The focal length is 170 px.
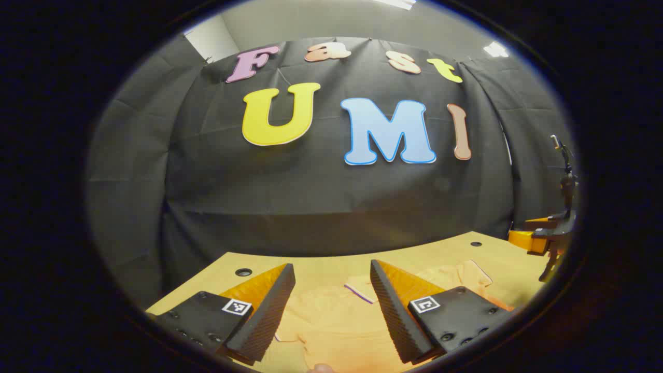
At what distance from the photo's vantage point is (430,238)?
0.59m

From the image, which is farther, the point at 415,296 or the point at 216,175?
the point at 216,175

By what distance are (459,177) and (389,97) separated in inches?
20.64

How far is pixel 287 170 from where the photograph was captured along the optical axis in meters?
0.60

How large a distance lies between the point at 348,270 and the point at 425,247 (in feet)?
1.11

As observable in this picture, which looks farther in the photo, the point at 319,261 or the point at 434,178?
the point at 434,178

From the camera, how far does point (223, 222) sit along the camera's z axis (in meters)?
0.58

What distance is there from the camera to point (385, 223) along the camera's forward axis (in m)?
0.59

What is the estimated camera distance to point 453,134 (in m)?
0.61

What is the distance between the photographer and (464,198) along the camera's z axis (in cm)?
60.0

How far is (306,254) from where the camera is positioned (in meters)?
0.58

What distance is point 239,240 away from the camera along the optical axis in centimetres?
57.8

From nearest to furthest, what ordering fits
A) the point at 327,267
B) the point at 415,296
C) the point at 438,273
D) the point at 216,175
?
the point at 415,296 → the point at 438,273 → the point at 327,267 → the point at 216,175

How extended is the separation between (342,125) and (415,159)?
0.33 m

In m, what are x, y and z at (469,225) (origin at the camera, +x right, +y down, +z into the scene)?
(0.695, 0.216, 0.597)

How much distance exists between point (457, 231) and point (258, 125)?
3.458 feet

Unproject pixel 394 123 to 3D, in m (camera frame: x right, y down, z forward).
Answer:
(0.261, -0.296, 0.606)

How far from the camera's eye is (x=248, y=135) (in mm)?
600

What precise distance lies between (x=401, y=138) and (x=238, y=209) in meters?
0.74

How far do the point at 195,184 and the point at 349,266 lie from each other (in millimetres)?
761

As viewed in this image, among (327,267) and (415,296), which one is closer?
(415,296)

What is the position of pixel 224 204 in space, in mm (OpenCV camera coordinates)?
(-442, 82, 581)

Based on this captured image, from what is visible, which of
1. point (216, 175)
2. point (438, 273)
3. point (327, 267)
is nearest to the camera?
point (438, 273)
